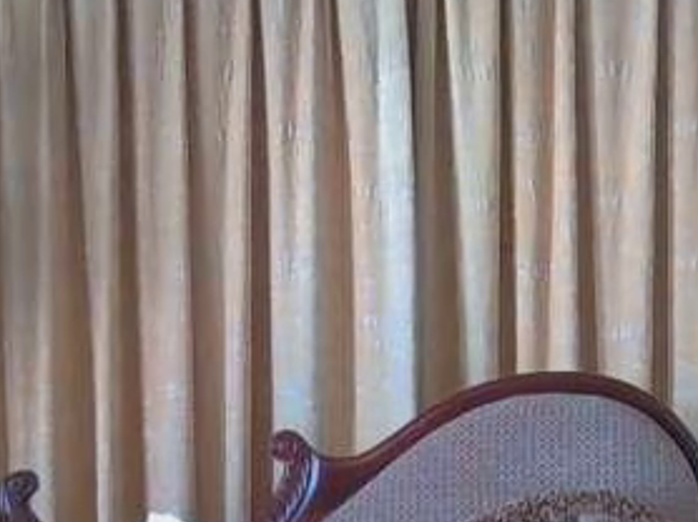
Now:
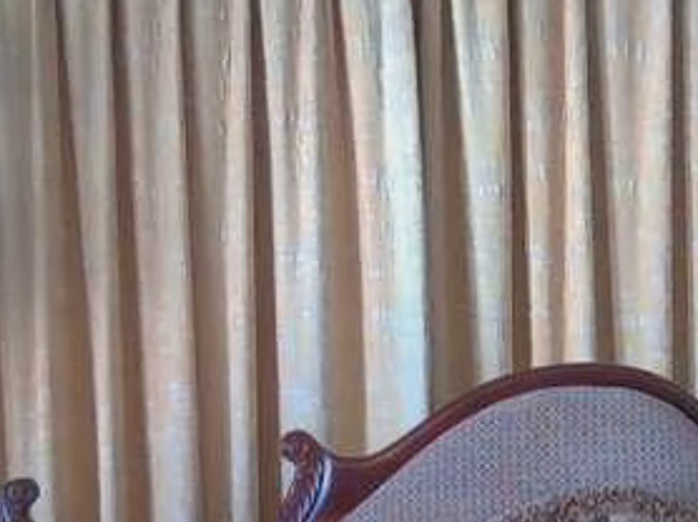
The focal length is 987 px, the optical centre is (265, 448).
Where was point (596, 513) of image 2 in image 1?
[566, 513]
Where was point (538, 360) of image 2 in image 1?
[522, 367]
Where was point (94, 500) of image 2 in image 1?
[91, 493]
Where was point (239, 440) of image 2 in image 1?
[233, 439]
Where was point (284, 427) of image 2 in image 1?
[276, 427]
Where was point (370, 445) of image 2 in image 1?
[357, 445]
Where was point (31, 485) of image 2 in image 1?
[31, 478]
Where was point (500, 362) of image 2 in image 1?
[486, 369]
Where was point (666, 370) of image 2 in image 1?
[645, 380]
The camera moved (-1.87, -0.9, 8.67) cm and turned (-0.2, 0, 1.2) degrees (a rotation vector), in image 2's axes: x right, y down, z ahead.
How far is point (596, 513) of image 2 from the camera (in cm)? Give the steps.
Match in image 1: (566, 513)
Lens distortion: small
Corrected for the turn = (566, 513) rotated by (0.2, 0, -1.2) degrees = (567, 503)
Shift in x = 567 - 596 = -29 px
Pixels from centre = 567 - 265 = 302 px
Depth = (focal length * move right - pixels from centre * move ahead) / shift = (987 * (-1.87) - 302 * 8.67) / (-29) = (-1845.69 - 2618.34) / (-29) = -4464.03 / (-29) = 153.9 cm
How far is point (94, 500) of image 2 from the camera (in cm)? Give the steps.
Match in image 1: (91, 493)
Lens distortion: small
Corrected for the turn = (91, 493) rotated by (0.2, 0, -1.2) degrees = (92, 493)
Shift in y = 493 - 500 = -7 px, too small to triangulate
Depth by eye ~ 248.2 cm
